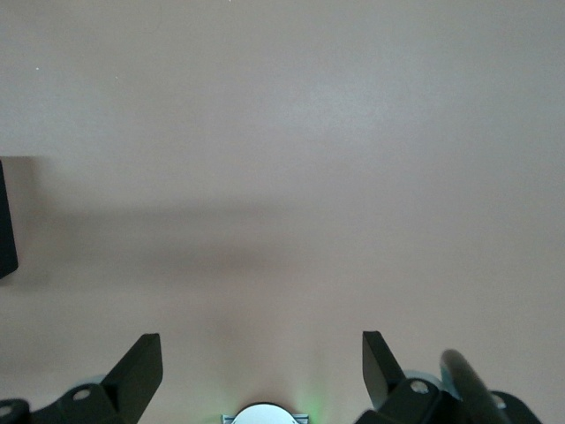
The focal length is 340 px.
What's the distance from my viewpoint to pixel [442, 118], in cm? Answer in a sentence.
Along the camera's viewing axis, pixel [442, 118] is 61.0 centimeters out.

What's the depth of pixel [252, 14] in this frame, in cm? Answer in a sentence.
As far as I can tell, pixel [252, 14] is 58.2 centimeters from the camera.

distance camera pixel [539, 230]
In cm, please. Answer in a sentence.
The distance from the camera to pixel [539, 230] is 64.6 centimeters.

